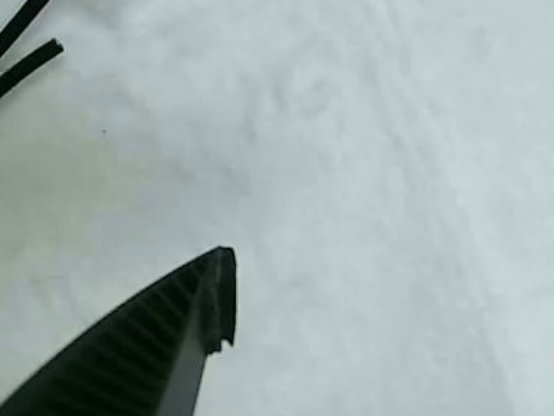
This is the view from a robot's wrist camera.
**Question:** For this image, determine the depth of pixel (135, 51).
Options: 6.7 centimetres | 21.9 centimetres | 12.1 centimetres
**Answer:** 21.9 centimetres

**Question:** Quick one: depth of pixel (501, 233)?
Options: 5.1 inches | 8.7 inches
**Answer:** 8.7 inches

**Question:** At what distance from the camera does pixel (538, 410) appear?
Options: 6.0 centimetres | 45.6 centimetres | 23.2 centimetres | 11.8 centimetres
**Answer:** 23.2 centimetres

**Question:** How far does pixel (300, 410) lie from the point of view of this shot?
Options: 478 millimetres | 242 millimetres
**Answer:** 242 millimetres

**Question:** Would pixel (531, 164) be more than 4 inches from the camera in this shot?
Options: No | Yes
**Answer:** Yes

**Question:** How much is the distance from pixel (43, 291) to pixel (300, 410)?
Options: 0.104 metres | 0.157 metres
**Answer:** 0.104 metres

